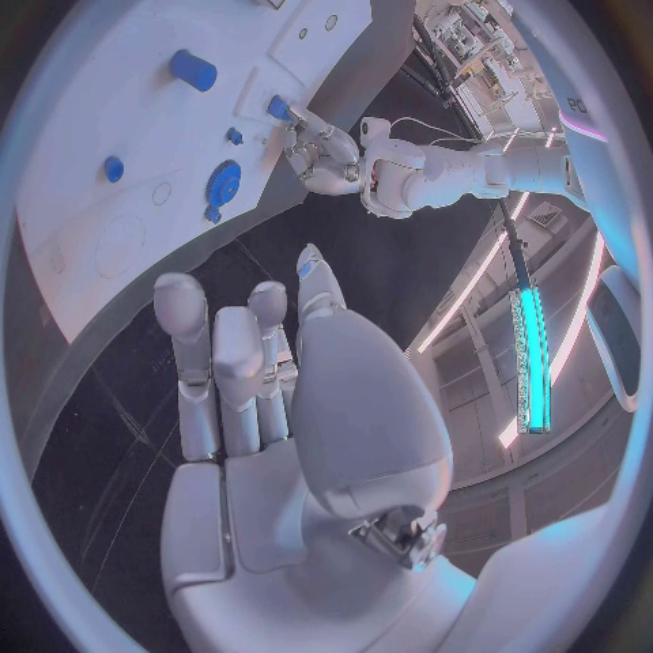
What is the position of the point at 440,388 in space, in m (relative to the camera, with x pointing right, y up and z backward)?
(1.842, -0.772, -2.413)

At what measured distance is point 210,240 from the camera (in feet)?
0.958

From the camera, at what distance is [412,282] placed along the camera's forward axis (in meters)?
1.149

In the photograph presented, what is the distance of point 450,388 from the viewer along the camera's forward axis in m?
2.367

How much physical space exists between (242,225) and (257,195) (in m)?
0.071

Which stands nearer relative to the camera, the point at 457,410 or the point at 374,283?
the point at 374,283

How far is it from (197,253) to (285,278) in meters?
0.773

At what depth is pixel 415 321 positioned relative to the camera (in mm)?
1244

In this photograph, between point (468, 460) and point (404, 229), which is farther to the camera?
point (468, 460)

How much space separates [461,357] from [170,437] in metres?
3.302

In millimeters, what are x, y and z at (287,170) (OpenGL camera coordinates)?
(-80, 304, -383)

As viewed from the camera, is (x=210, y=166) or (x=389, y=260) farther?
(x=389, y=260)

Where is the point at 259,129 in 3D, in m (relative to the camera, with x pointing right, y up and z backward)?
(-0.087, 0.223, -0.195)

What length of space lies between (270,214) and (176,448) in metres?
0.727

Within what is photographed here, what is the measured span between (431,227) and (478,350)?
1723 millimetres

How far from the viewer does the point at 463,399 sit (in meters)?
2.172

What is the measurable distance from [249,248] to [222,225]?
25.50 inches

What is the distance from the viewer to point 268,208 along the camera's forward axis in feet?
1.505

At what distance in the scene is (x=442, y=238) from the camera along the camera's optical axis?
104.2cm

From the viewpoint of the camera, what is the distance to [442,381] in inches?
96.22

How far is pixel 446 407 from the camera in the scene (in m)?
2.322

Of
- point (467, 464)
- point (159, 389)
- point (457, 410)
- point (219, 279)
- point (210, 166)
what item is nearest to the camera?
point (210, 166)

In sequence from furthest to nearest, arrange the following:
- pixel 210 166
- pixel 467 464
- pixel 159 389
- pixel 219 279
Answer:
pixel 467 464
pixel 219 279
pixel 159 389
pixel 210 166
